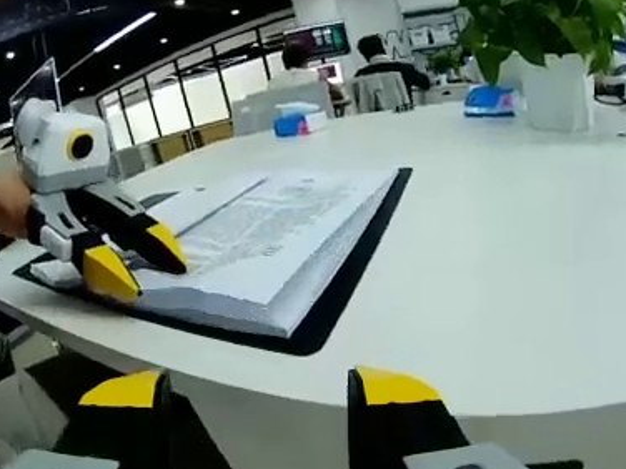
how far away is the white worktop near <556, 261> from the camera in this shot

Around 17.5 cm.

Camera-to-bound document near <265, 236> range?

Around 28.7 cm.

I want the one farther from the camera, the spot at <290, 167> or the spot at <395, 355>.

The spot at <290, 167>.

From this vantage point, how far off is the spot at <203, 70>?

Around 506.8 cm.

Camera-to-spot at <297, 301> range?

Around 19.0 cm.

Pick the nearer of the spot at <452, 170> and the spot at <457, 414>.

The spot at <457, 414>.

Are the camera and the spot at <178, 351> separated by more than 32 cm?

No.

